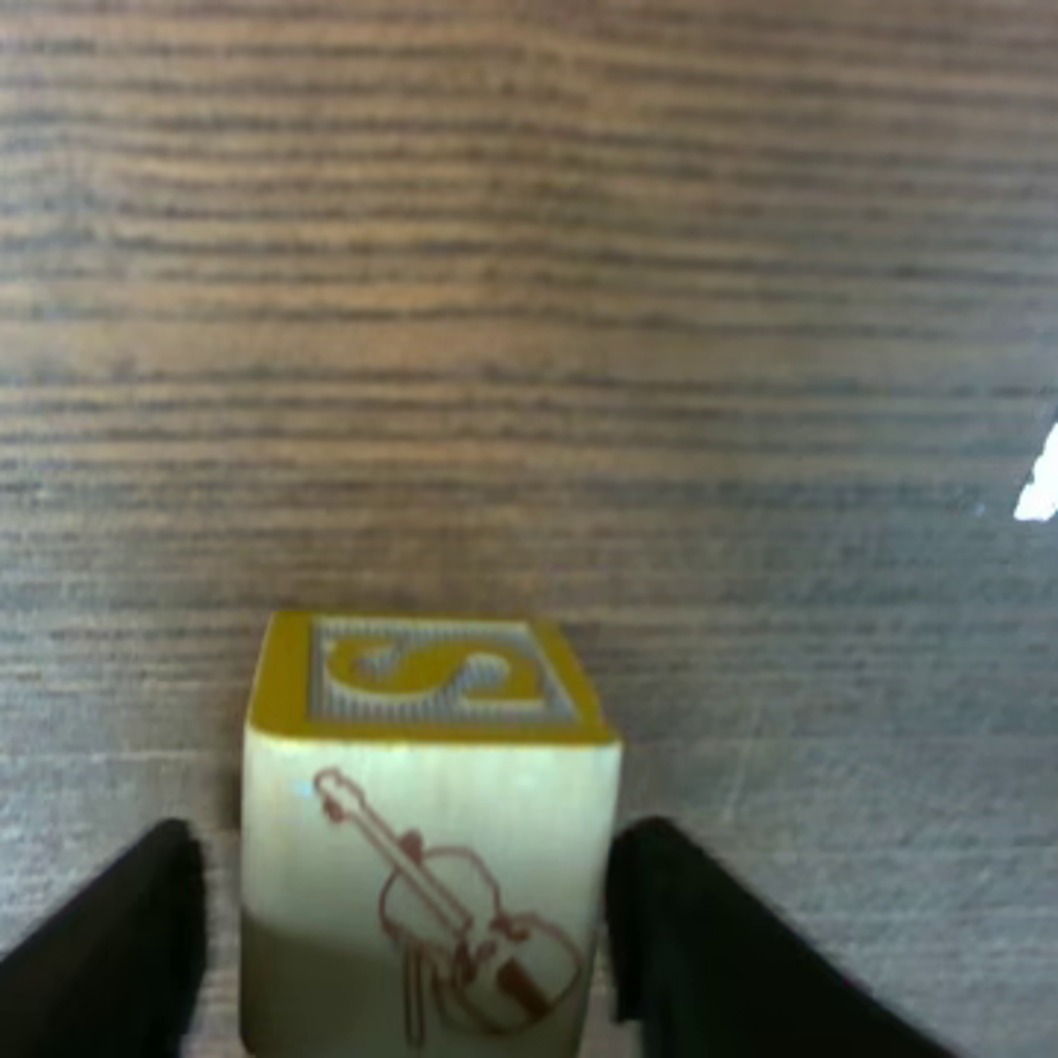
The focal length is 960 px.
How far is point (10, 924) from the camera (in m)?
0.11
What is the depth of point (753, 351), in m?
0.10
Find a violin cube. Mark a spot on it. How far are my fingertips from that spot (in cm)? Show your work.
Where the fingertips would meet: pixel (411, 868), depth ~ 9.5 cm
Violin cube: pixel (430, 739), depth ~ 7.9 cm
Forward = object depth - fingertip depth = 7.9 - 9.5 = -1.6 cm
Right of the fingertips ~ 0.2 cm
Down from the fingertips ~ -1.7 cm
Total distance = sqrt(forward**2 + right**2 + down**2) = sqrt((-1.6)**2 + 0.2**2 + (-1.7)**2) = 2.3 cm
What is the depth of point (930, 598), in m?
0.11
